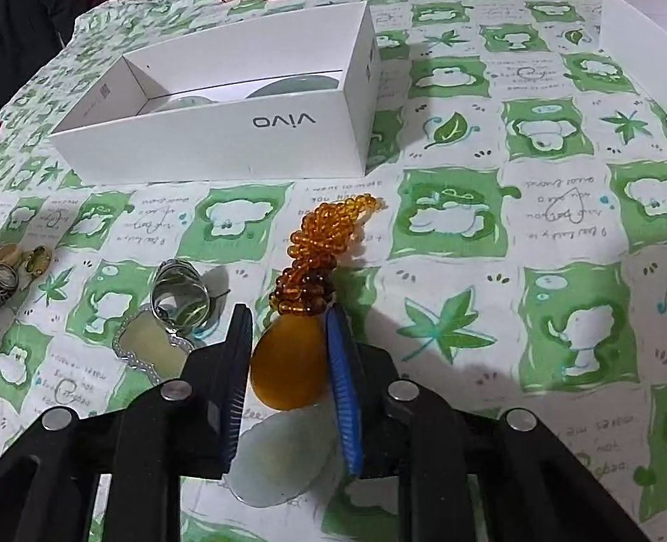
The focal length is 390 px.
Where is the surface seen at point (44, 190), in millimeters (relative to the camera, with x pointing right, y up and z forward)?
(-215, 54, 228)

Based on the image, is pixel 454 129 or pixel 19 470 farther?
pixel 454 129

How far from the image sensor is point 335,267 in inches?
5.57

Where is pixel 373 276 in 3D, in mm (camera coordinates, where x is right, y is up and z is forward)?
(14, -2, 138)

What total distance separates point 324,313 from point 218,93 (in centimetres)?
18.8

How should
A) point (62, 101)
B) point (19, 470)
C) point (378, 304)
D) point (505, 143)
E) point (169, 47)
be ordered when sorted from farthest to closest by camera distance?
1. point (62, 101)
2. point (169, 47)
3. point (505, 143)
4. point (378, 304)
5. point (19, 470)

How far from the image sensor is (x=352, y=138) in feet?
0.490

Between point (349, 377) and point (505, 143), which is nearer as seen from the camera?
point (349, 377)

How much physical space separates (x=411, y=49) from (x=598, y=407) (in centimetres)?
22.1

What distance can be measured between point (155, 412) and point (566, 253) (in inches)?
5.32

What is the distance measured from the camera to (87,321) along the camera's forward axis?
0.153 m

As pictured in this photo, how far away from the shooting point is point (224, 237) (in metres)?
0.164

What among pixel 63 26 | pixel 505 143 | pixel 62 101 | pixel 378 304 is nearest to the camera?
pixel 378 304

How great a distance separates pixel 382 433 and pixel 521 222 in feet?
0.329

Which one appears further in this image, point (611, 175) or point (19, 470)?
point (611, 175)

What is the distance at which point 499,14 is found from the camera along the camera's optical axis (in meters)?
0.223

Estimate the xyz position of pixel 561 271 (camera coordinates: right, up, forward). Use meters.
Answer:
(0.081, -0.002, 0.121)

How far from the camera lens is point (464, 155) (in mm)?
158

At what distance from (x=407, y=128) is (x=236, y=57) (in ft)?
0.418

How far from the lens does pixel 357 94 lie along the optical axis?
0.152 meters

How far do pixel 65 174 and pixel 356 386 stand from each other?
269 millimetres

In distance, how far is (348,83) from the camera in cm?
13.7

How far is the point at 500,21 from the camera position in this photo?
0.217 metres
